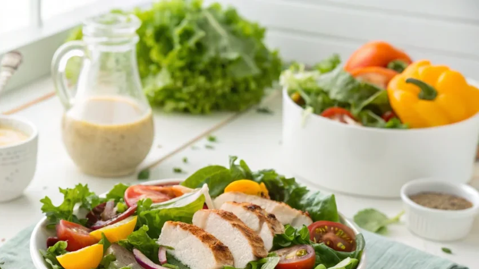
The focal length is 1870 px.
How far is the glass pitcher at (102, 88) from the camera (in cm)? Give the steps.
Opposite edges: (92, 17), (115, 177)
Physical span: about 15.9 cm
Apparent span = sqrt((115 - 92)^2 + (177 - 17)^2) = 162 px
Depth = focal length * physical span / apparent span = 1870 * 15.9 / 162 = 183.5 cm
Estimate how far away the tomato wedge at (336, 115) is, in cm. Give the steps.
Opposite edges: (322, 111), (356, 120)
Physical span: about 3.5 cm
Apparent span = sqrt((356 - 322)^2 + (120 - 111)^2) = 35 px
Depth = focal length * physical span / apparent span = 1870 * 3.5 / 35 = 187.0 cm
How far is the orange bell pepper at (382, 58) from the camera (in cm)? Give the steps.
Opposite edges: (343, 67), (411, 59)
Physical span: about 7.1 cm
Apparent span = sqrt((411 - 343)^2 + (67 - 59)^2) = 68 px
Depth = focal length * physical span / apparent span = 1870 * 7.1 / 68 = 195.2 cm
